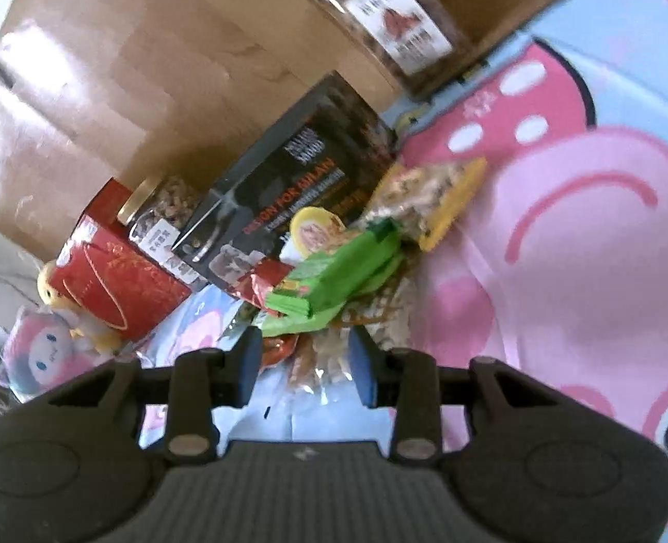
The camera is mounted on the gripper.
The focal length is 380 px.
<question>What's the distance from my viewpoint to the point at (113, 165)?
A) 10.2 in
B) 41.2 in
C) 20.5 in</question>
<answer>C</answer>
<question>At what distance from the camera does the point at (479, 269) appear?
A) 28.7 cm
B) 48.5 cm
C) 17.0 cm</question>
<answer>C</answer>
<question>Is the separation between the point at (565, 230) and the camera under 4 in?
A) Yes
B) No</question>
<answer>B</answer>
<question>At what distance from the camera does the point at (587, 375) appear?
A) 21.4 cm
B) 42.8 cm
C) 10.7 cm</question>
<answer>C</answer>
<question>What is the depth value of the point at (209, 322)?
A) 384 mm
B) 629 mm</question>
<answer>A</answer>
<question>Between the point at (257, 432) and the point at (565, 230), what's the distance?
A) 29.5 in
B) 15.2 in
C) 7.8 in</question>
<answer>C</answer>
